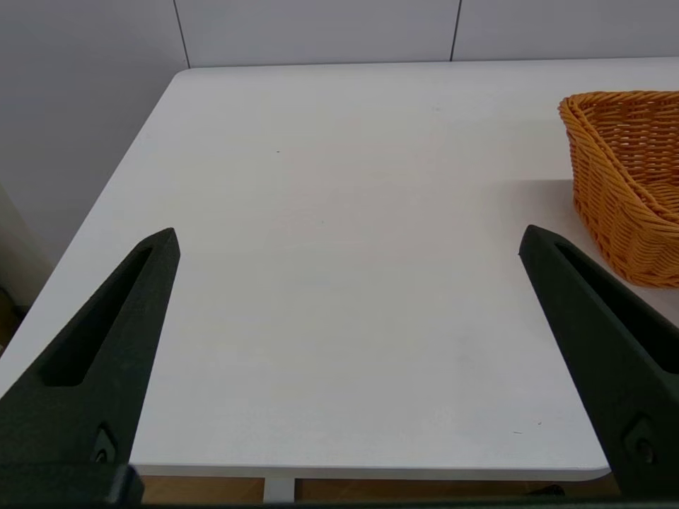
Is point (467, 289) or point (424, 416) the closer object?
point (424, 416)

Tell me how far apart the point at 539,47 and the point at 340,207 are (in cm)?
46.8

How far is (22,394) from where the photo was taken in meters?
0.068

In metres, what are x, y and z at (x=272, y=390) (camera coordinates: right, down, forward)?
(-0.044, 0.090, 0.298)

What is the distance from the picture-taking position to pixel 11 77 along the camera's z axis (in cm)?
68.3

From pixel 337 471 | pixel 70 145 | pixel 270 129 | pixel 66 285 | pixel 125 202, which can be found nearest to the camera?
pixel 337 471

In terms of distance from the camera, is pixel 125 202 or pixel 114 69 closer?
pixel 125 202

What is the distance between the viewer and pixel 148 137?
532 millimetres

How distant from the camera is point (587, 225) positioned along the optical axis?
0.400 m

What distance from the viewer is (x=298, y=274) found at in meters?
0.374

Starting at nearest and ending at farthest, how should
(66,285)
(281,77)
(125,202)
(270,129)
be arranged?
(66,285) → (125,202) → (270,129) → (281,77)

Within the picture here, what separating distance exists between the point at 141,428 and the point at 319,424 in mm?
111

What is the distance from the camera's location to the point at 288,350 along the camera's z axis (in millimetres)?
321

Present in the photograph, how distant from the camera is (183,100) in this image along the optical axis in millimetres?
603

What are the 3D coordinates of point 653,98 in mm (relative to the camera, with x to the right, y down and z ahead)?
(275, -137, 409)

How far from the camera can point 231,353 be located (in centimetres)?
31.8

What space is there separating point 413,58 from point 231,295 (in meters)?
0.509

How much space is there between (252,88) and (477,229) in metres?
0.384

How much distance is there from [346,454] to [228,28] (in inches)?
23.96

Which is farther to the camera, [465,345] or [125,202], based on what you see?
[125,202]

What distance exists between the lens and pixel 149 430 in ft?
0.910

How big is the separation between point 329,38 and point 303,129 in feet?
0.678

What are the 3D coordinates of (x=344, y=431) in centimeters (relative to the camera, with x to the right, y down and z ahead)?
(0.3, 10.9, 27.9)
